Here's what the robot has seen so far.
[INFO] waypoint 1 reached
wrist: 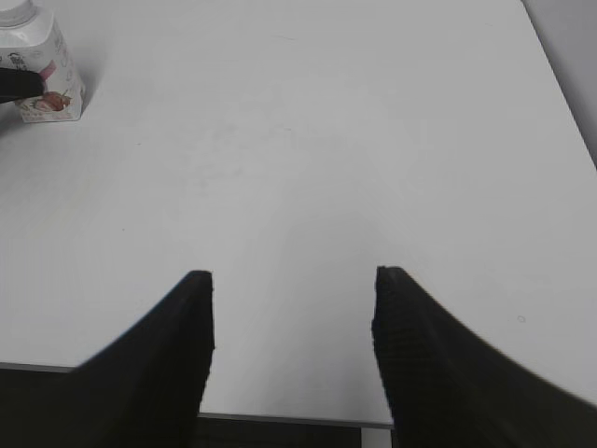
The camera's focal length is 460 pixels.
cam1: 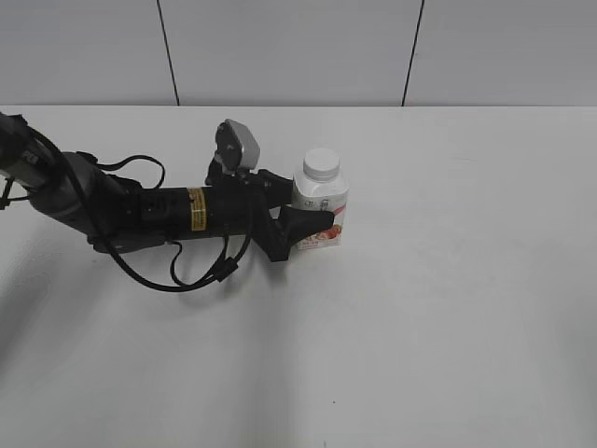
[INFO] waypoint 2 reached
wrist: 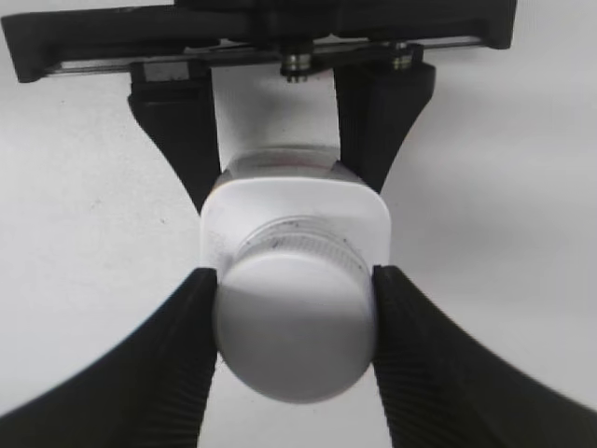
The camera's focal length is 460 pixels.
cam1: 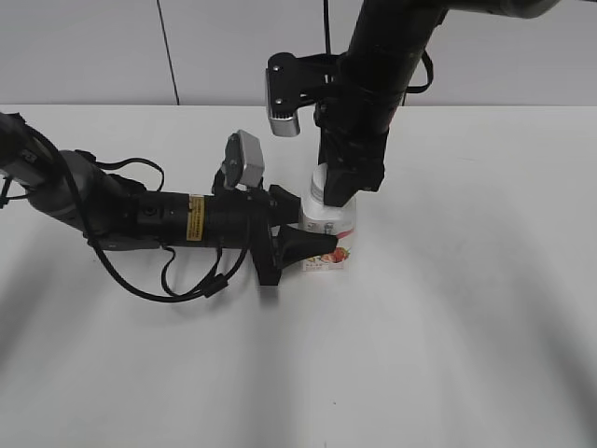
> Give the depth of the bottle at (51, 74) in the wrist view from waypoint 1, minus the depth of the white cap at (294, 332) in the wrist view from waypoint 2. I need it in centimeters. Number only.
30.7
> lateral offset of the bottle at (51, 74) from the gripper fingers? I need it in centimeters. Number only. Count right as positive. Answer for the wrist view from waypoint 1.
-20.6
